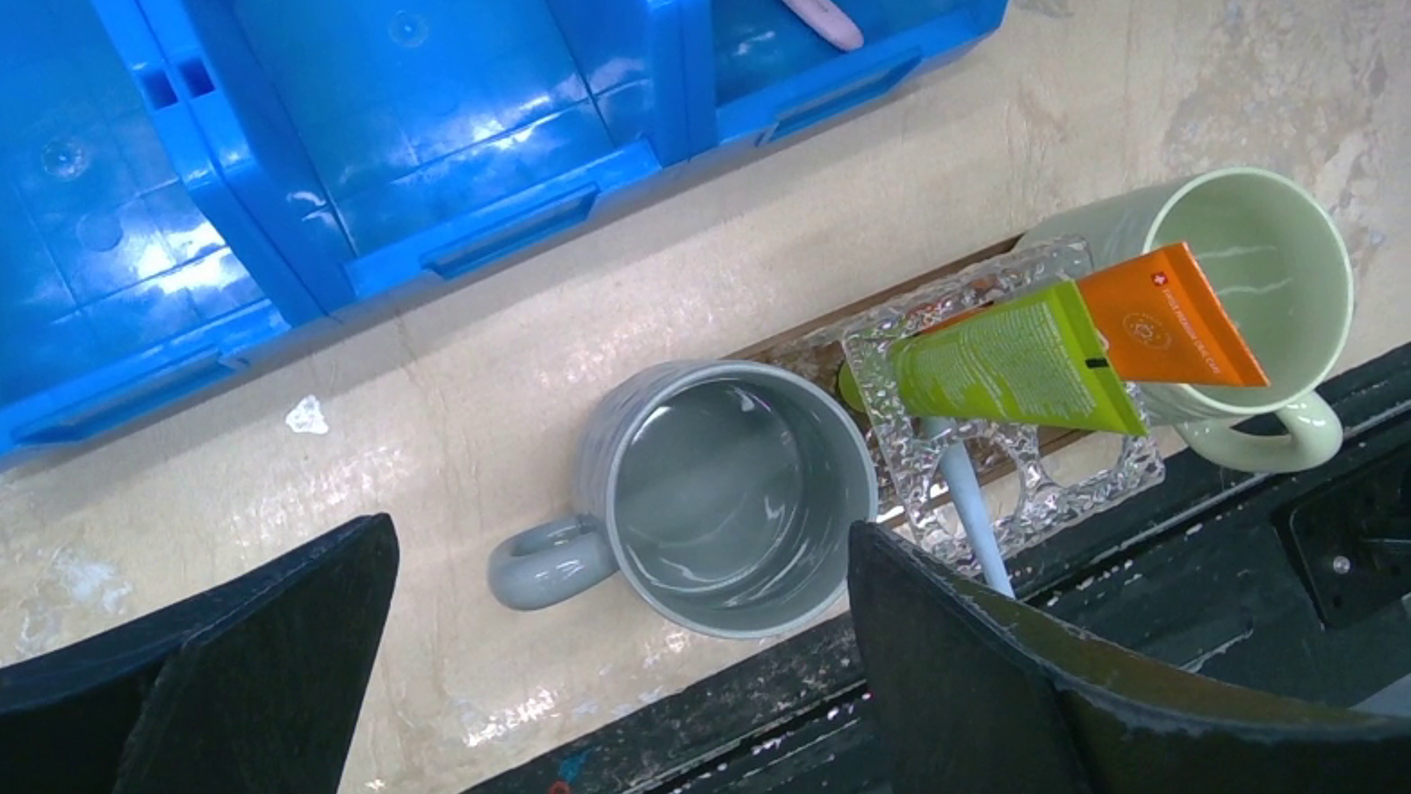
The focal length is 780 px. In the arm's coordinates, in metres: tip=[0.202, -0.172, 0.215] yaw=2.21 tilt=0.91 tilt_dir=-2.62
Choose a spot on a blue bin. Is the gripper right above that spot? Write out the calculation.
Blue bin: at (78, 303)
Going straight down, the gripper lands at: (581, 495)
Gap right in the picture ≈ -0.207 m
Gap up in the picture ≈ 0.075 m
Picture right, in the arm's axes = (cos(yaw), sin(yaw)) = (cos(2.21), sin(2.21)) = (-0.597, 0.803)
Picture up, in the arm's axes = (-sin(yaw), cos(yaw)) = (-0.803, -0.597)
Move = gap right * picture right + gap up * picture up = -0.207 * (-0.597, 0.803) + 0.075 * (-0.803, -0.597) = (0.063, -0.211) m
Goal = tip + move = (0.202, -0.172) + (0.063, -0.211) = (0.265, -0.383) m
Distance to move = sqrt(0.063^2 + (-0.211)^2) = 0.220 m
Lined up (within 0.02 m)? 0.220 >= 0.02, so no
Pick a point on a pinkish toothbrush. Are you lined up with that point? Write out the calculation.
Pinkish toothbrush: at (819, 9)
Going straight down, the gripper lands at: (581, 495)
Gap right in the picture ≈ 0.115 m
Gap up in the picture ≈ 0.228 m
Picture right, in the arm's axes = (cos(yaw), sin(yaw)) = (cos(2.21), sin(2.21)) = (-0.597, 0.803)
Picture up, in the arm's axes = (-sin(yaw), cos(yaw)) = (-0.803, -0.597)
Move = gap right * picture right + gap up * picture up = 0.115 * (-0.597, 0.803) + 0.228 * (-0.803, -0.597) = (-0.252, -0.044) m
Goal = tip + move = (0.202, -0.172) + (-0.252, -0.044) = (-0.050, -0.216) m
Distance to move = sqrt((-0.252)^2 + (-0.044)^2) = 0.256 m
Lined up (within 0.02 m)? 0.256 >= 0.02, so no
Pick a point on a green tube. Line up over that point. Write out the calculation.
Green tube: at (1010, 366)
Going straight down, the gripper lands at: (581, 495)
Gap right in the picture ≈ 0.121 m
Gap up in the picture ≈ 0.041 m
Picture right, in the arm's axes = (cos(yaw), sin(yaw)) = (cos(2.21), sin(2.21)) = (-0.597, 0.803)
Picture up, in the arm's axes = (-sin(yaw), cos(yaw)) = (-0.803, -0.597)
Move = gap right * picture right + gap up * picture up = 0.121 * (-0.597, 0.803) + 0.041 * (-0.803, -0.597) = (-0.105, 0.073) m
Goal = tip + move = (0.202, -0.172) + (-0.105, 0.073) = (0.097, -0.099) m
Distance to move = sqrt((-0.105)^2 + 0.073^2) = 0.128 m
Lined up before moving (within 0.02 m)? 0.128 >= 0.02, so no
